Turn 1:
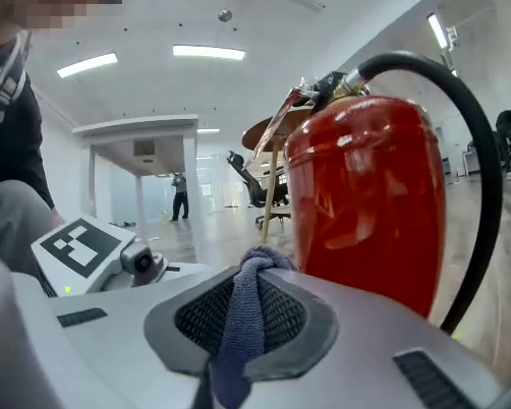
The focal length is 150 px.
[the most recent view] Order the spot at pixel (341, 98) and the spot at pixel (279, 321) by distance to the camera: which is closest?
The spot at pixel (279, 321)

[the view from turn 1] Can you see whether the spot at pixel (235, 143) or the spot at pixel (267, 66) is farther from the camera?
The spot at pixel (235, 143)

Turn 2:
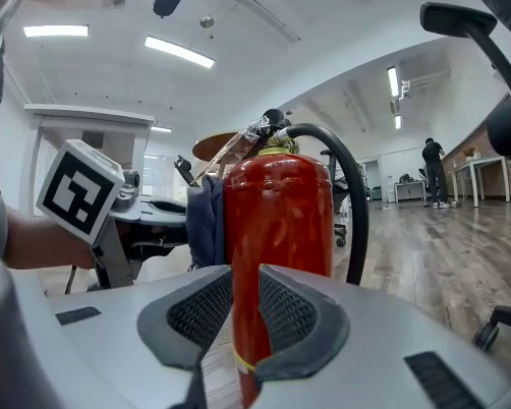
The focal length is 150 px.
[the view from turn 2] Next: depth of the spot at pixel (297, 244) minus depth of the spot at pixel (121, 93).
-2.69 m

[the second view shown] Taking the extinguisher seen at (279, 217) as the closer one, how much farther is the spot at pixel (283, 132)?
0.03 m

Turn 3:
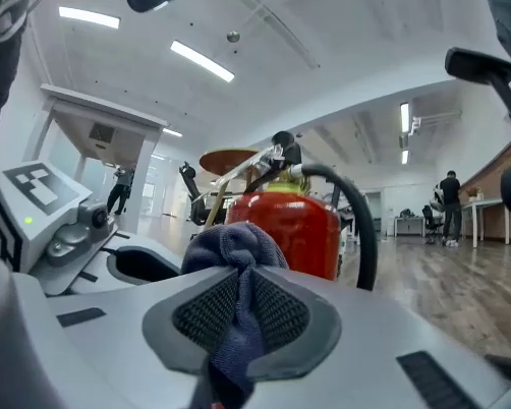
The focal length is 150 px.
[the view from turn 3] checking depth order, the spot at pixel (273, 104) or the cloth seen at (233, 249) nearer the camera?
The cloth seen at (233, 249)

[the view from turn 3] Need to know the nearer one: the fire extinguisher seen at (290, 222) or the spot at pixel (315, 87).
The fire extinguisher seen at (290, 222)

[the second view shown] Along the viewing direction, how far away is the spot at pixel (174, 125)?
4.95 m

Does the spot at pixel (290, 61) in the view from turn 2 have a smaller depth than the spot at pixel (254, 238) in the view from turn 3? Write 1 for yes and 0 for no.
0

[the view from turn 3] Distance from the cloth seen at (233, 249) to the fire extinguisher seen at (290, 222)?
0.05 m

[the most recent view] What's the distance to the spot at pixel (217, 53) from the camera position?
2.24 m

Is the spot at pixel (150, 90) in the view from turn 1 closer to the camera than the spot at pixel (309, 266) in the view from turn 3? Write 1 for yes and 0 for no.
0

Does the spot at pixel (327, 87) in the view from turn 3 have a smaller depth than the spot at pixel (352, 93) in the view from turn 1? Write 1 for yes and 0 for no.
0

